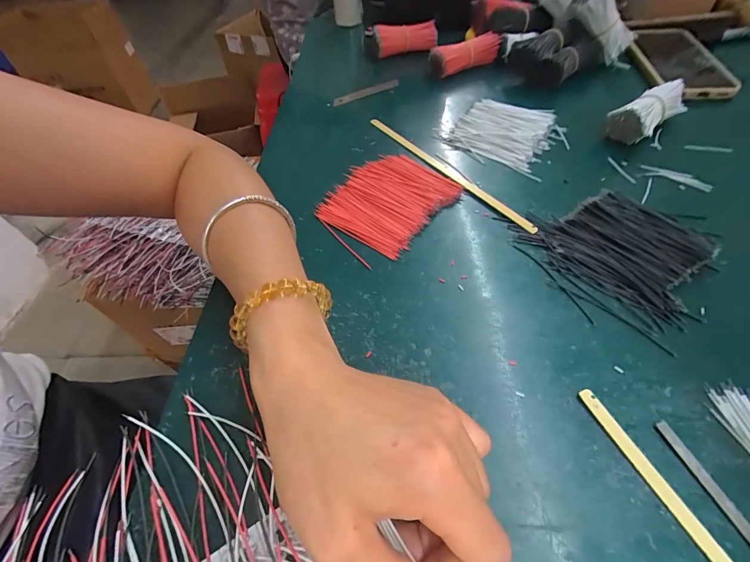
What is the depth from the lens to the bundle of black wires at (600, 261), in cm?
24.4
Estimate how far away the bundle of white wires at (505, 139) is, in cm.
33.4
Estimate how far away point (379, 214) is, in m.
0.295
